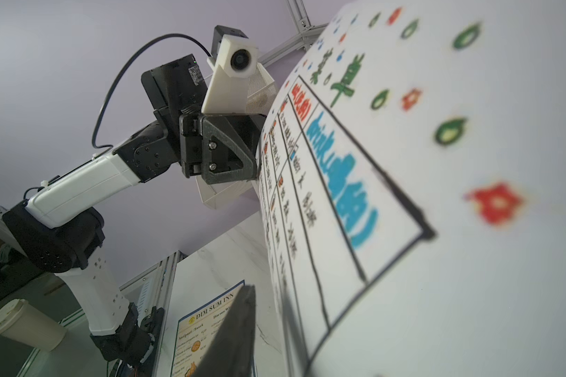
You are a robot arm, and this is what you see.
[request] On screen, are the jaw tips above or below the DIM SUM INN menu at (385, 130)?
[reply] below
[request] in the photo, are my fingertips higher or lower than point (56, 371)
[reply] higher
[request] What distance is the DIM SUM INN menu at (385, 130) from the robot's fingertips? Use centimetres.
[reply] 7.4 centimetres
